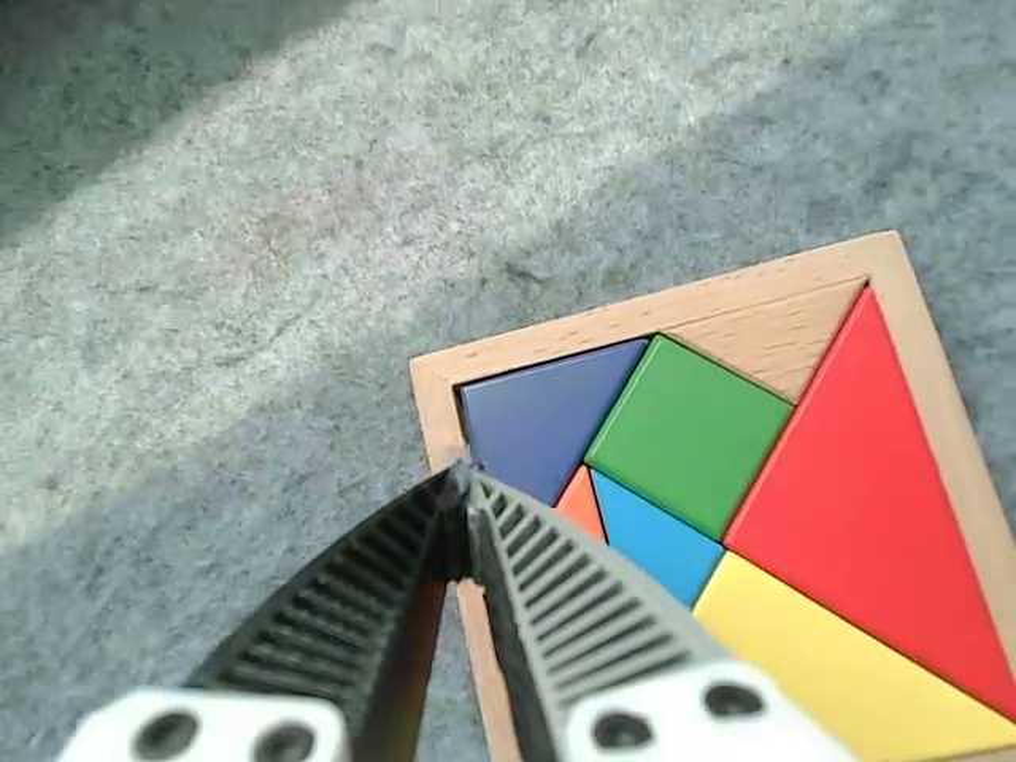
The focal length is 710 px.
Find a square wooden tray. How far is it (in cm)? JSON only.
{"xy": [540, 348], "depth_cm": 17.4}
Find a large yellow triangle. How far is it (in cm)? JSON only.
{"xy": [826, 658], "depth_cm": 15.1}
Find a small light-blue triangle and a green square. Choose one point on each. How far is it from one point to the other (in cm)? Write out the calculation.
Small light-blue triangle: at (659, 542), depth ~ 16.1 cm
Green square: at (691, 434), depth ~ 16.3 cm
Gap across the image ~ 2.5 cm
Depth gap = 16.3 - 16.1 = 0.2 cm
Straight-line distance = sqrt(gap across the image**2 + depth gap**2) = sqrt(2.5**2 + 0.2**2) = 2.5 cm
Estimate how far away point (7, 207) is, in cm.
21.9
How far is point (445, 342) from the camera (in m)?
0.188
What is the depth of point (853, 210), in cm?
17.6
